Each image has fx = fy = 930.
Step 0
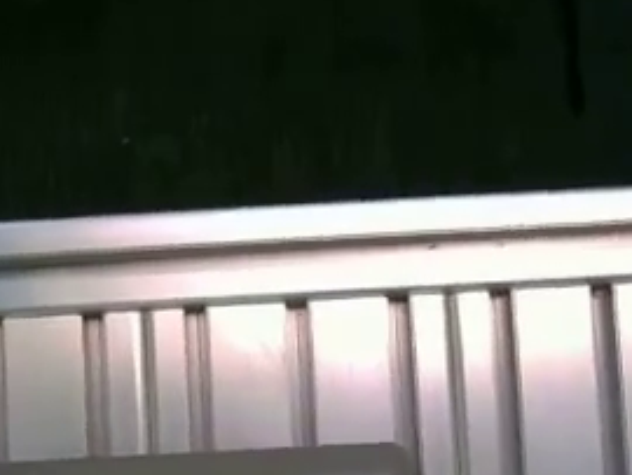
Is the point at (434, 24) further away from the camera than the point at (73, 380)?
Yes.
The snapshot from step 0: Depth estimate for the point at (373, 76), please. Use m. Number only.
1.211
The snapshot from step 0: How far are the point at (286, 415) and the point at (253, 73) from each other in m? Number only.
0.898
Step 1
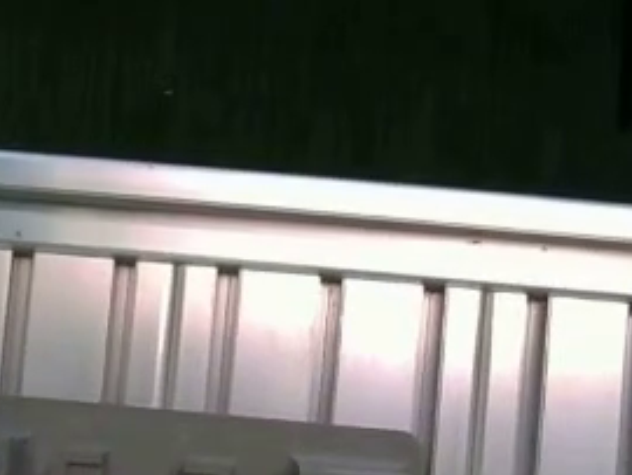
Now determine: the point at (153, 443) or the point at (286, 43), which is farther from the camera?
point at (286, 43)
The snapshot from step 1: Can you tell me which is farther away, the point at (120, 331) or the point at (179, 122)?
point at (179, 122)
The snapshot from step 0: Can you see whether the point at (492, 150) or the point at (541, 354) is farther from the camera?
point at (492, 150)
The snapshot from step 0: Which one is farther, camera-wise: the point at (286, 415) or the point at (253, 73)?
point at (253, 73)
